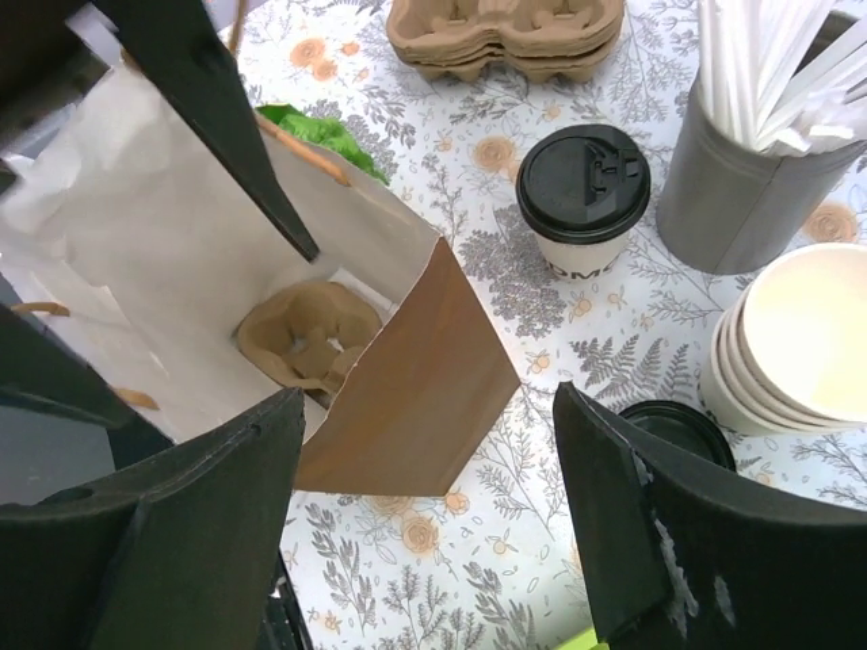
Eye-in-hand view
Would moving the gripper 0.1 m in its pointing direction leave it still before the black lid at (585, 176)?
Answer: Yes.
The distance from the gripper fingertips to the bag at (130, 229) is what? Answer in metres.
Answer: 0.26 m.
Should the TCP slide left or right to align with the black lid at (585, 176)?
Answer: Right.
